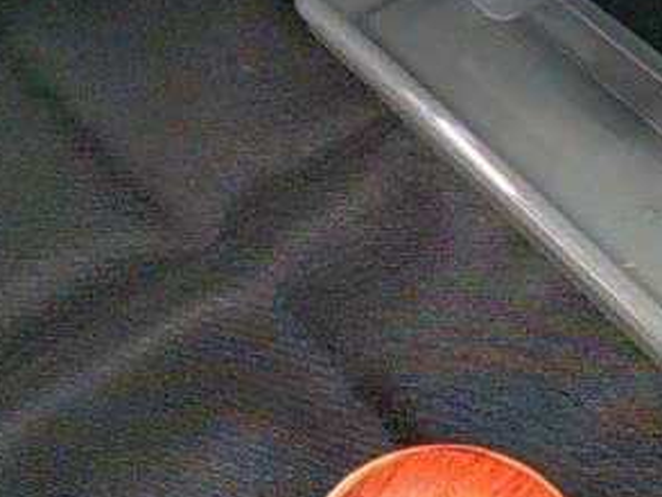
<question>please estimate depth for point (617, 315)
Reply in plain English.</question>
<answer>The depth of point (617, 315) is 21.4 centimeters.</answer>
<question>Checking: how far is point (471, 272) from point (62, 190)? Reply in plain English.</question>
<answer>The vector from point (471, 272) to point (62, 190) has a length of 11.2 centimeters.</answer>
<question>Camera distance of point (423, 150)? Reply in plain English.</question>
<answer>The distance between the lens and point (423, 150) is 25.1 centimeters.</answer>
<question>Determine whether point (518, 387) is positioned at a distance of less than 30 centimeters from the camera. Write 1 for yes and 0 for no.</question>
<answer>1</answer>
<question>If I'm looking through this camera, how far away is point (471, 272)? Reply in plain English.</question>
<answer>The camera is separated from point (471, 272) by 22.8 centimeters.</answer>
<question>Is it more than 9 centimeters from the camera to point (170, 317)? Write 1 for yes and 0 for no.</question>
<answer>1</answer>
